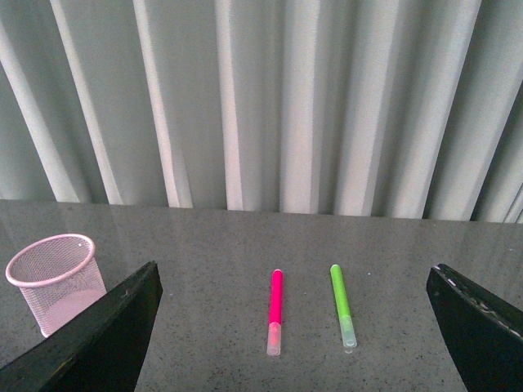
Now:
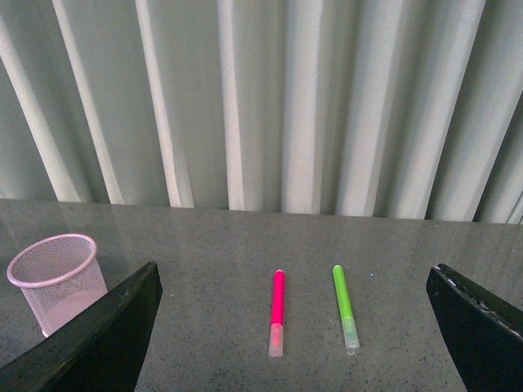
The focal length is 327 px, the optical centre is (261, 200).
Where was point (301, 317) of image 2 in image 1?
[299, 316]
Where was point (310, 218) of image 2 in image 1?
[308, 218]
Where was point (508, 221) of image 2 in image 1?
[505, 220]
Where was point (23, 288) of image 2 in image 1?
[21, 288]
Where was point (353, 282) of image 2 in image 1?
[351, 281]
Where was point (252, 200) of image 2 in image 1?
[250, 200]
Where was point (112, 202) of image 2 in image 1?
[111, 203]
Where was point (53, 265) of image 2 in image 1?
[52, 265]
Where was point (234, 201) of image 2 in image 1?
[233, 201]
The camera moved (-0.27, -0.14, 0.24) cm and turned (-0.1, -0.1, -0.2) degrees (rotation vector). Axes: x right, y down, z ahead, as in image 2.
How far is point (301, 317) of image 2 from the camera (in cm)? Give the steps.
Match in image 1: (299, 316)
Lens distortion: small
Without the rotation = (299, 316) rotated by (0.1, 0.1, 0.2) degrees = (299, 316)
Shift in x = 299 - 301 = -2 px, too small to triangulate
Depth ≈ 42.1 cm
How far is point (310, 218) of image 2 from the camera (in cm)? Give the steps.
Match in image 1: (308, 218)
Lens distortion: small
Without the rotation = (308, 218) rotated by (0.1, 0.1, 0.2) degrees = (309, 218)
Shift in x = 309 - 310 = -1 px, too small to triangulate
Depth ≈ 64.8 cm
